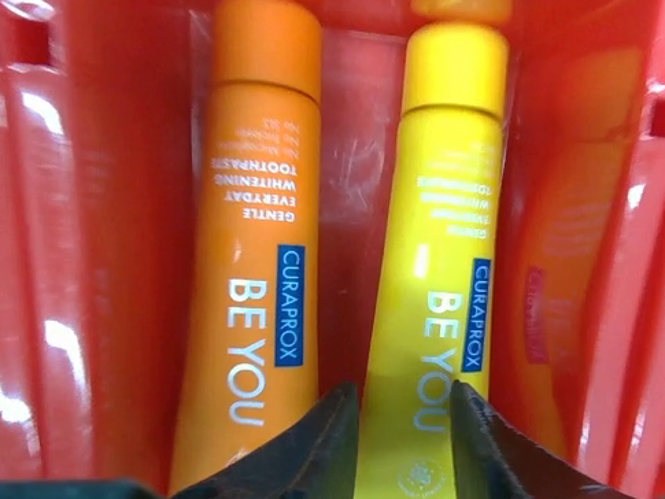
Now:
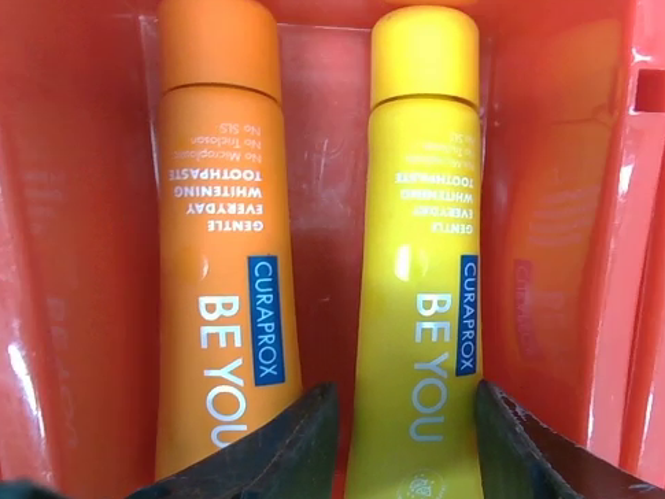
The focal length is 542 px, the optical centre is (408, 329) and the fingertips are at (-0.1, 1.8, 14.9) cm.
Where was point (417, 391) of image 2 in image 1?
[423, 383]
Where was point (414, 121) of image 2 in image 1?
[441, 129]
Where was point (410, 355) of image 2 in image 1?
[419, 348]
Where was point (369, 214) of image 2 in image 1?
[392, 213]
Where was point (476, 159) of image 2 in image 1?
[495, 169]
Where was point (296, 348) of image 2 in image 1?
[315, 334]
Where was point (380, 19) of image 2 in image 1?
[416, 31]
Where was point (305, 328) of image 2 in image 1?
[323, 315]
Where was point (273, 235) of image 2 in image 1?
[303, 226]
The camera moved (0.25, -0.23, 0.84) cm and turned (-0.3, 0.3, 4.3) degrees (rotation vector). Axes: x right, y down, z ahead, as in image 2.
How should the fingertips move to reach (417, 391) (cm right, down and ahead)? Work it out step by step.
Same point in image 1: (423, 383)
Lens distortion: small
Corrected for the turn = (423, 383) rotated by (0.3, -0.3, -4.3) degrees = (424, 379)
Parallax in y = 379 - 391 = -12 px
Pixels from centre = 379 - 329 = 50 px
Depth = (focal length * move down - pixels from centre * move ahead) / parallax = (542 * (-0.23) - 50 * 0.84) / (-12) = (-124.66 - 42) / (-12) = -166.66 / (-12) = 13.9 cm
Right of the camera = (x - centre x) * depth / focal length = (417 - 408) * 13.9 / 542 = 0.2 cm
Down from the camera = (y - centre y) * depth / focal length = (391 - 329) * 13.9 / 542 = 1.6 cm
Offset = (right, down, depth) - fingertips = (0.2, 1.6, 13.9) - (-0.1, 1.8, 14.9) = (0.3, -0.2, -1.0) cm
Is that point where the fingertips would close? yes
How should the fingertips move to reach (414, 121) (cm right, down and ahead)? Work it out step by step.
Same point in image 1: (441, 129)
Lens distortion: small
Corrected for the turn = (441, 129) rotated by (0.3, -0.3, -4.3) degrees = (423, 124)
Parallax in x = 423 - 414 = 9 px, too small to triangulate
Depth by eye ≈ 13.2 cm
Right of the camera = (x - centre x) * depth / focal length = (414 - 408) * 13.2 / 542 = 0.1 cm
Down from the camera = (y - centre y) * depth / focal length = (121 - 329) * 13.2 / 542 = -5.1 cm
Offset = (right, down, depth) - fingertips = (0.1, -5.1, 13.2) - (-0.1, 1.8, 14.9) = (0.2, -6.9, -1.7) cm
Is that point where the fingertips would close? no
